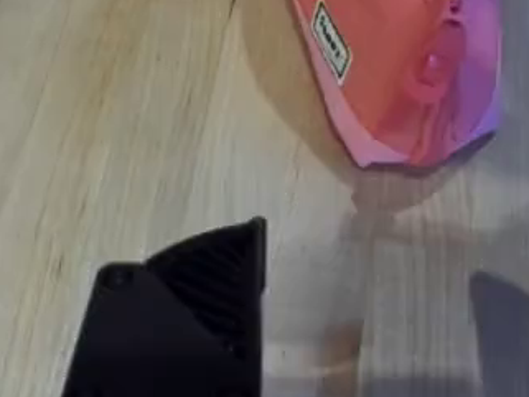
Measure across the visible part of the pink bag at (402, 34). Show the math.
Real size ≈ 9.4 cm
Edges: (304, 34), (500, 34)
Size in the image = 500 − 304 = 196 px
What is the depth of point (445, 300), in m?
0.272
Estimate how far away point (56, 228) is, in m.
0.295
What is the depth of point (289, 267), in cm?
28.1
